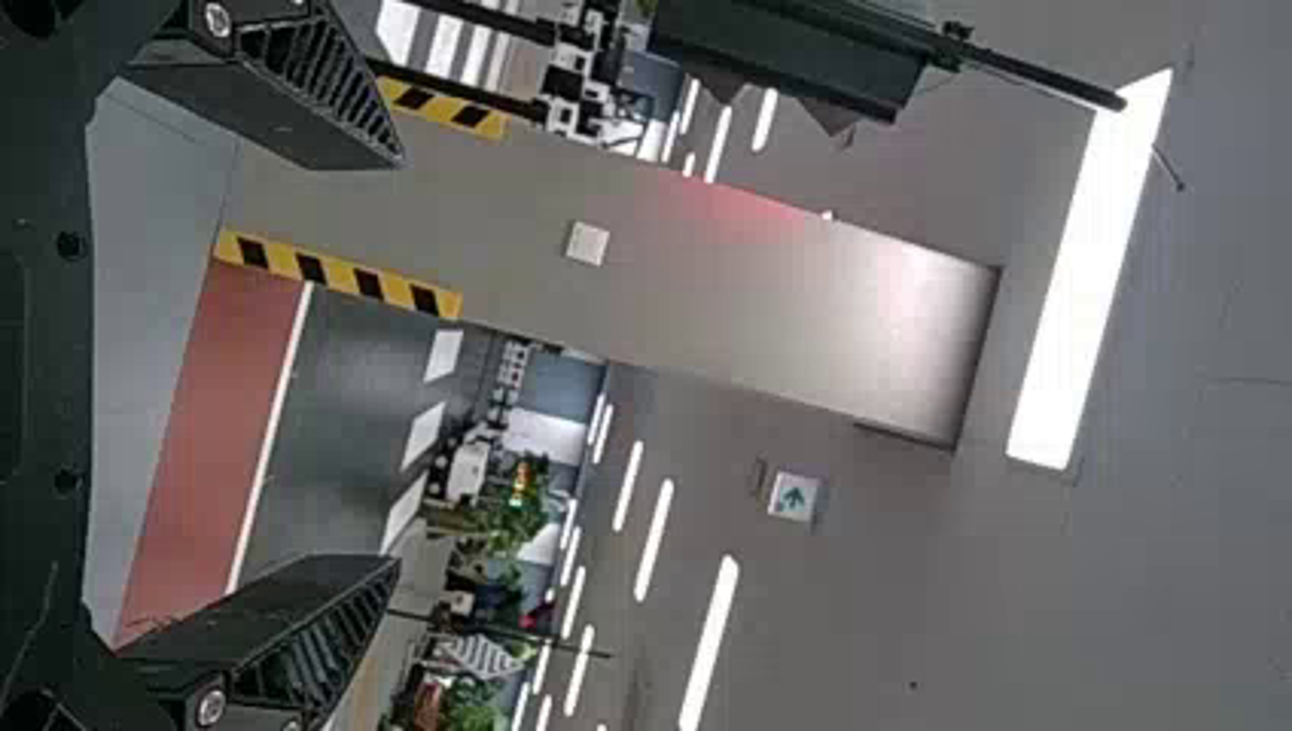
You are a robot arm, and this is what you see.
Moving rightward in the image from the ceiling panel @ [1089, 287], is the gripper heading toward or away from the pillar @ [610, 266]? away from
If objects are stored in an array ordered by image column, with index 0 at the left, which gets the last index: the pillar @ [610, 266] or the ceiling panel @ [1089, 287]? the ceiling panel
